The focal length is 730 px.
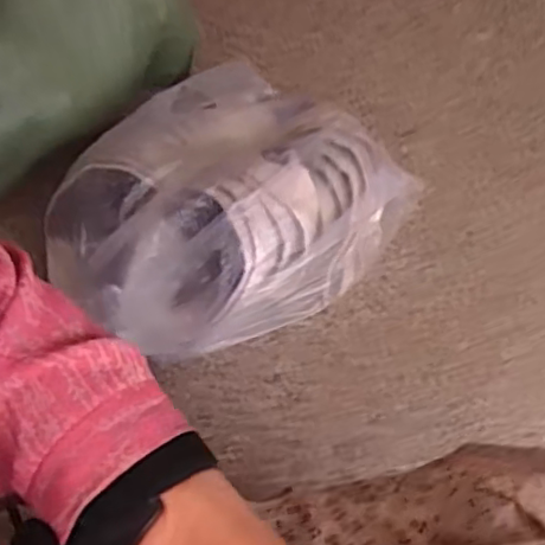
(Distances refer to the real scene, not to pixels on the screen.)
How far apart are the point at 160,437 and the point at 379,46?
1108mm

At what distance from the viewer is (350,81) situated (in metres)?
1.253

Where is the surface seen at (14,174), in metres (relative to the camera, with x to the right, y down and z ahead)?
(-0.364, -0.133, 1.075)

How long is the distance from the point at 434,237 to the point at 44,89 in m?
0.567

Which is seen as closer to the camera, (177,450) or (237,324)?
(177,450)

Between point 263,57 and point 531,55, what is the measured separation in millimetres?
463

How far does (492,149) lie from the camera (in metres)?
1.164

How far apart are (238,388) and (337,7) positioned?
740mm

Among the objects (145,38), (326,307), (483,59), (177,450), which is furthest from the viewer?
(483,59)

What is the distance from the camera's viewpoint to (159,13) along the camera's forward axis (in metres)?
1.093

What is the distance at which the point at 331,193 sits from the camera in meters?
0.918

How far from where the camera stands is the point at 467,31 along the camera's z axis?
133.3 cm

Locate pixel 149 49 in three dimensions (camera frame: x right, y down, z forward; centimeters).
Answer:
(-17.8, -32.1, 113.1)

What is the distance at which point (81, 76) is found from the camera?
114.4 cm

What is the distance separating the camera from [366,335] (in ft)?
3.198

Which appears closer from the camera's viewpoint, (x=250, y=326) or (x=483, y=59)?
(x=250, y=326)

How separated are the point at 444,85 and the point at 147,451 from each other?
1.078 m

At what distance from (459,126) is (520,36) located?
26.1 cm

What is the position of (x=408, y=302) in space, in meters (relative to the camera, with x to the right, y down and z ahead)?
(0.186, 0.044, 0.999)

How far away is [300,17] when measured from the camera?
4.292ft

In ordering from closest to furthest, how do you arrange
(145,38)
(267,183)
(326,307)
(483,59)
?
(267,183) < (326,307) < (145,38) < (483,59)

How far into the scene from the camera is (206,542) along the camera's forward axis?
0.294m

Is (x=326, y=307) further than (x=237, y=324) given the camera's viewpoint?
Yes
